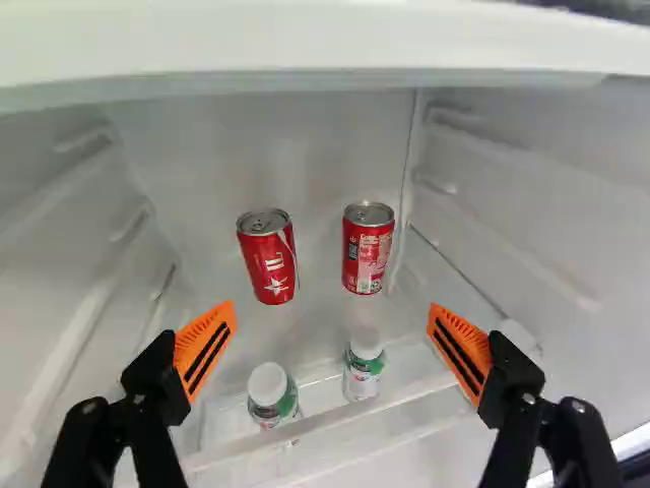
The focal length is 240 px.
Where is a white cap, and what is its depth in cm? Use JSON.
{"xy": [267, 381], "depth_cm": 26.0}
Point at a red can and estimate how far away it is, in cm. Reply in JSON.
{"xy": [369, 221], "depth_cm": 25.2}
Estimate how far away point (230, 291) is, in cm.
41.7
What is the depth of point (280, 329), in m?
0.449
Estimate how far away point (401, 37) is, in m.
0.064
